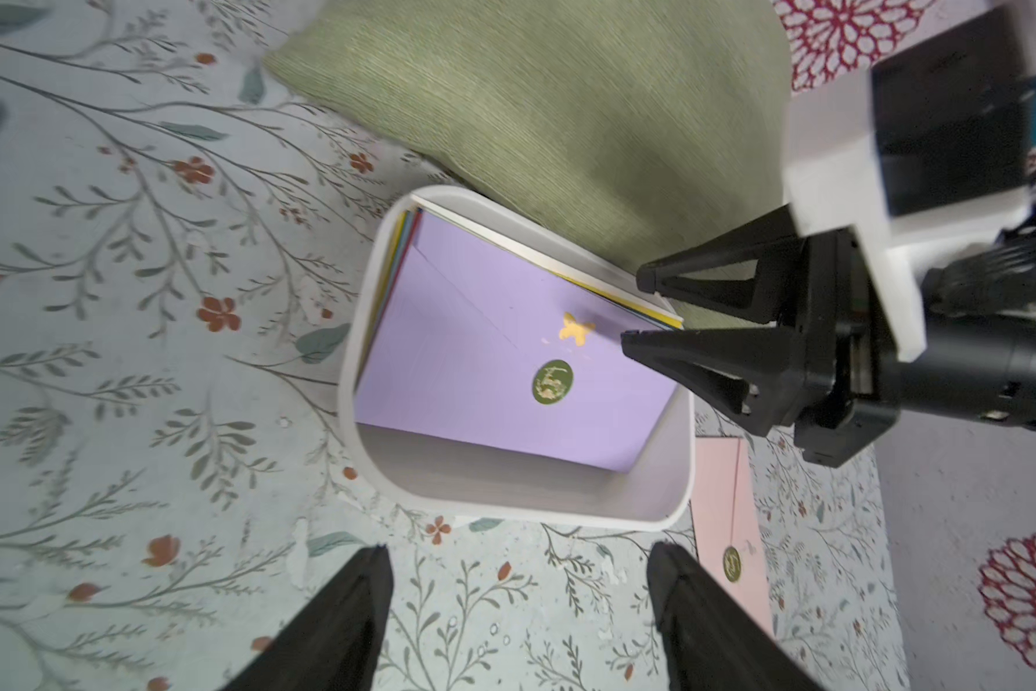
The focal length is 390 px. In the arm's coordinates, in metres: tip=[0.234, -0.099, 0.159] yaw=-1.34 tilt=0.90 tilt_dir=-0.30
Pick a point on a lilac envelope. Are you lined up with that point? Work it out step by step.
Lilac envelope: at (482, 362)
Where the gripper would land if lowered vertically: (384, 508)
Offset right in the picture ≈ 0.029 m
Offset up in the picture ≈ 0.070 m
Picture right, in the arm's axes = (cos(yaw), sin(yaw)) = (cos(-1.34), sin(-1.34)) = (0.229, -0.973)
Picture up, in the arm's axes = (-sin(yaw), cos(yaw)) = (0.973, 0.229)
Move = offset right × picture right + offset up × picture up = 0.029 × (0.229, -0.973) + 0.070 × (0.973, 0.229) = (0.075, -0.012) m
Goal = tip + move = (0.234, -0.099) + (0.075, -0.012) = (0.309, -0.111) m
Length of the move = √(0.075² + (-0.012)²) = 0.076 m
Lined up (within 0.02 m)? 0.076 ≥ 0.02, so no
